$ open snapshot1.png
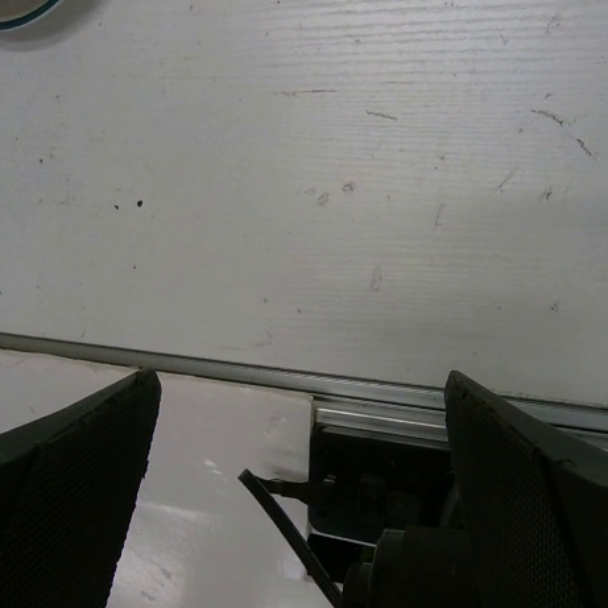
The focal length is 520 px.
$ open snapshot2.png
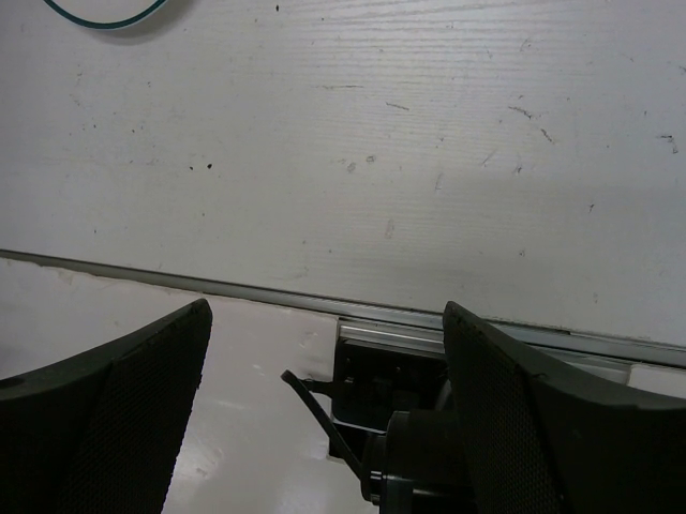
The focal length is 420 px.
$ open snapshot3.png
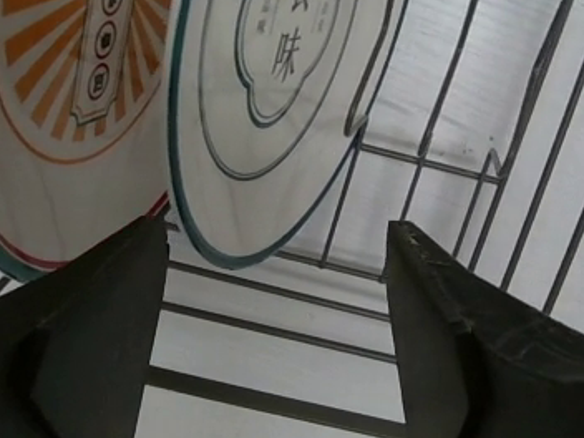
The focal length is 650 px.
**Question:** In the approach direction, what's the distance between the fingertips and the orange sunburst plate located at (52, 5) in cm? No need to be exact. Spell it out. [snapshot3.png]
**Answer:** Six centimetres

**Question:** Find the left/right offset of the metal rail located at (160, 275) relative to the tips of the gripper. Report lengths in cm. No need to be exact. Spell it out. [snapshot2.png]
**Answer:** Left by sixteen centimetres

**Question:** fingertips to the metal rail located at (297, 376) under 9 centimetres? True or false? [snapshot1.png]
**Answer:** False

